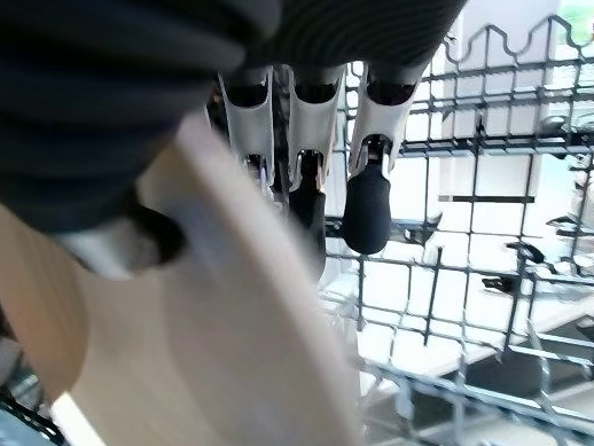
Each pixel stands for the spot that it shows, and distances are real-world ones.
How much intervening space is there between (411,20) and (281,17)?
0.025m

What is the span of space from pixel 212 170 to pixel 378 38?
41 millimetres

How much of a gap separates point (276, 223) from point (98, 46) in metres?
0.049

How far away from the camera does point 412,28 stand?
0.075 m

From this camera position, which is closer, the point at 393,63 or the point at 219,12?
the point at 219,12

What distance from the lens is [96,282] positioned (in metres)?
0.108

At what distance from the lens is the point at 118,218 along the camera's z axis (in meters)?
0.067

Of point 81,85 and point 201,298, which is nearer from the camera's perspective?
point 81,85

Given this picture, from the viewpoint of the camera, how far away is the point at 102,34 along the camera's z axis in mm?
43

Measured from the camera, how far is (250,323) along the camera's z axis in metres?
0.090

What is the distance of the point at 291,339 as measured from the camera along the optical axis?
0.278 ft

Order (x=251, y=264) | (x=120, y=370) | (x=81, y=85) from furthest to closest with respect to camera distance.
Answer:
(x=120, y=370)
(x=251, y=264)
(x=81, y=85)

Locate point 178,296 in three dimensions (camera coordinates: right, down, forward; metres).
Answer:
(-0.033, 0.021, 0.097)

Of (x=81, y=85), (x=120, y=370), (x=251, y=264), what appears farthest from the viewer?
(x=120, y=370)

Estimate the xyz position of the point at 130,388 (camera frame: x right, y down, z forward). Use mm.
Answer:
(-58, 58, 117)

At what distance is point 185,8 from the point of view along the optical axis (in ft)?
0.160

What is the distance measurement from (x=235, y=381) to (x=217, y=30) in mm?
86

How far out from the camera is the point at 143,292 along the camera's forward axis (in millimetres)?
100

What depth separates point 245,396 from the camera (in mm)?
99

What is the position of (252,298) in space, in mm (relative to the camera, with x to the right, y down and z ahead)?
(-11, 18, 86)

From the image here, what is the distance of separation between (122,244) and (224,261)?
0.024m

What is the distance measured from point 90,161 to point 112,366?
93mm

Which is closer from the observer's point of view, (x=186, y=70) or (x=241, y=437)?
(x=186, y=70)
